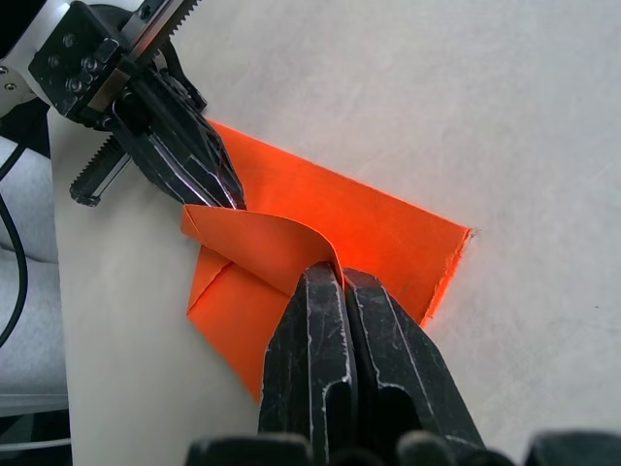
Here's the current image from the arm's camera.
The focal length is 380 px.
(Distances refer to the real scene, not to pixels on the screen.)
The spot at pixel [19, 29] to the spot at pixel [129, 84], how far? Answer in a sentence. The estimated distance from the spot at pixel [129, 84] to the spot at pixel [19, 29] is 4.1 centimetres.
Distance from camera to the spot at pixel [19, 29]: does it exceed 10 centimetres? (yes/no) Yes
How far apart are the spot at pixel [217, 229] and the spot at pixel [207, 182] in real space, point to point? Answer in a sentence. The distance of the spot at pixel [217, 229] from the spot at pixel [207, 182] is about 1.9 centimetres.
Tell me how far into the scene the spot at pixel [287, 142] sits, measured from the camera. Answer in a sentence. The distance from the camera to the spot at pixel [287, 142] comes out to 14.8 centimetres.
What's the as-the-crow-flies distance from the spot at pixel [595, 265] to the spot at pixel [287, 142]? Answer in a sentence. The segment joining the spot at pixel [595, 265] and the spot at pixel [287, 142] has a length of 10.6 centimetres.
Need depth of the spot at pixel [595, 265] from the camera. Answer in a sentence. In this image, the depth of the spot at pixel [595, 265] is roughly 7.9 centimetres.
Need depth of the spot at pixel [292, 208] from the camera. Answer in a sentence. Relative to the camera, the spot at pixel [292, 208] sits at a depth of 13.5 centimetres.
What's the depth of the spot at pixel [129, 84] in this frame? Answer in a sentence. The spot at pixel [129, 84] is at a depth of 14.8 centimetres.
